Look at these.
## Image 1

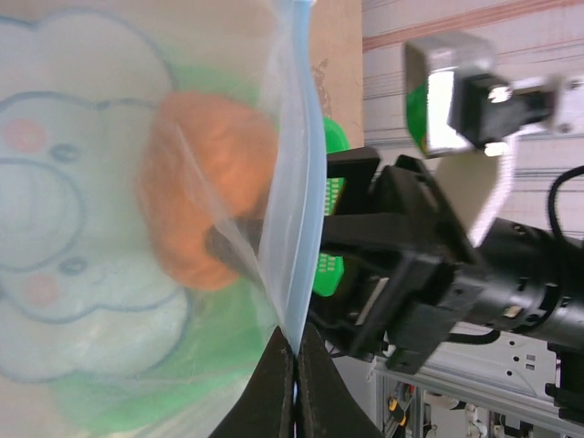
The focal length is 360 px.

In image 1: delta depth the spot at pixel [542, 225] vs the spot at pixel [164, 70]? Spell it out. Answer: thirty-nine centimetres
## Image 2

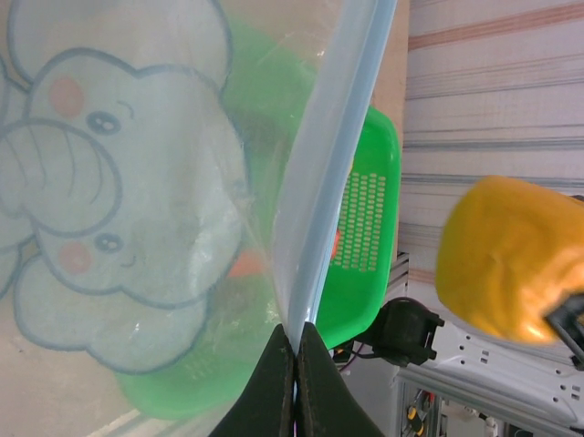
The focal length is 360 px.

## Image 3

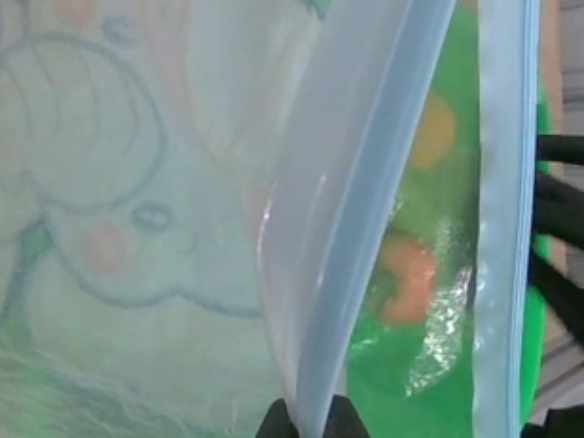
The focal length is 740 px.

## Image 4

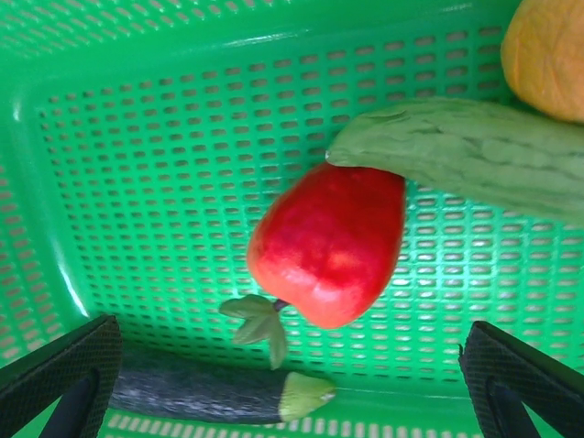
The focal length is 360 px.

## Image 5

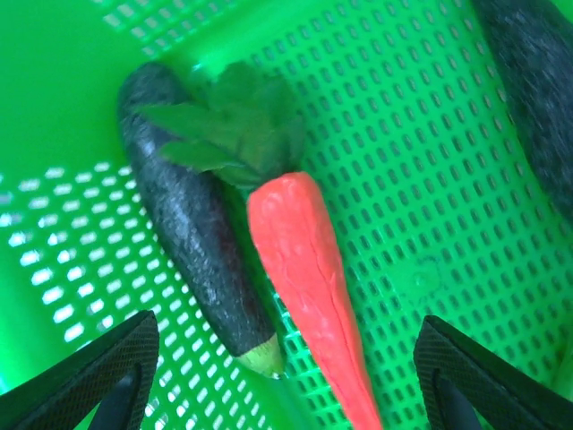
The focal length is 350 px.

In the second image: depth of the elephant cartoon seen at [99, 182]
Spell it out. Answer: twenty-five centimetres
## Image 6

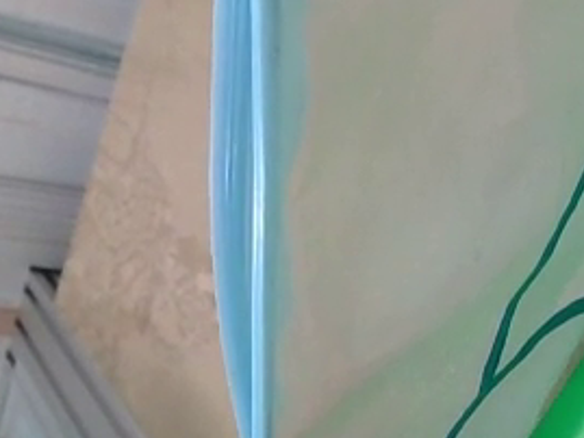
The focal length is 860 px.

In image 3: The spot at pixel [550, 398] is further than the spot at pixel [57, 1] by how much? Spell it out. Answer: forty-seven centimetres
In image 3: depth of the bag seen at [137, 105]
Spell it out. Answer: thirty centimetres
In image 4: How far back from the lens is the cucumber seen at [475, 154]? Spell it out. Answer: twelve centimetres
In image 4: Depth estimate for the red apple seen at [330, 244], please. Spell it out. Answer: thirteen centimetres
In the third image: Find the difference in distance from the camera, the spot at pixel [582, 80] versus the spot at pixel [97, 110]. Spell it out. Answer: fifty-three centimetres
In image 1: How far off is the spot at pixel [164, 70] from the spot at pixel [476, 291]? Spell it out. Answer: twenty-five centimetres
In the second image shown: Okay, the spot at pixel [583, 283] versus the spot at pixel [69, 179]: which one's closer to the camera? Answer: the spot at pixel [583, 283]
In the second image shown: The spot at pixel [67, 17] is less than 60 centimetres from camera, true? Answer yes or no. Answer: yes
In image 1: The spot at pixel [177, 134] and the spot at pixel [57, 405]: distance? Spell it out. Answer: twenty centimetres
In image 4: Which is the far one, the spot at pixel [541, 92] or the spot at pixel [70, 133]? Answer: the spot at pixel [70, 133]
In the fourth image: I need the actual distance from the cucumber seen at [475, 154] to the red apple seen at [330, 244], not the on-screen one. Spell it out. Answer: six centimetres
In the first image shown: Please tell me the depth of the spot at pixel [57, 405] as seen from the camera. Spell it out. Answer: twenty-three centimetres
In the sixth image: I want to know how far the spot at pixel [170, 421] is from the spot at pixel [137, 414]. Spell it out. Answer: four centimetres
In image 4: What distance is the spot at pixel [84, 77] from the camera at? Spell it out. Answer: eighteen centimetres
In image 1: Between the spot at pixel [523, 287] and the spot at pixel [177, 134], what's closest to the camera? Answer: the spot at pixel [523, 287]
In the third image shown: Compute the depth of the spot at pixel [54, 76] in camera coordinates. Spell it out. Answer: twenty-nine centimetres
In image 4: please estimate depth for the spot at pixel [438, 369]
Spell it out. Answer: nineteen centimetres
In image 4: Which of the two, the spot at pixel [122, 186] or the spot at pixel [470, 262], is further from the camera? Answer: the spot at pixel [122, 186]
